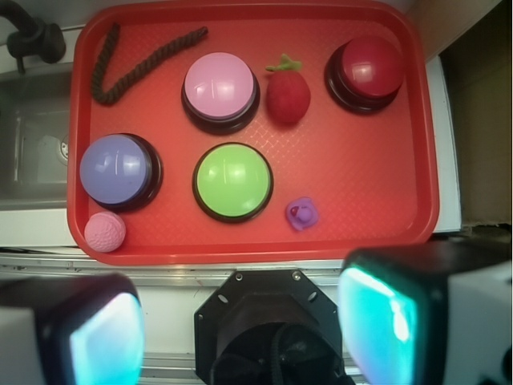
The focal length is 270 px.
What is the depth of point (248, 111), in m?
0.281
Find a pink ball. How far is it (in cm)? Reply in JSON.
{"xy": [105, 231], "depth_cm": 25.1}
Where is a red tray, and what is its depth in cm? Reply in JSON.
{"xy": [416, 120], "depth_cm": 29.9}
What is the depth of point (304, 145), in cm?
29.9
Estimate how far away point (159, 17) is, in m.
0.302
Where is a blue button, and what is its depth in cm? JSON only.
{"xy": [119, 168], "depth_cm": 25.3}
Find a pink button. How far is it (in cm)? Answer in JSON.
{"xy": [220, 89], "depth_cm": 26.8}
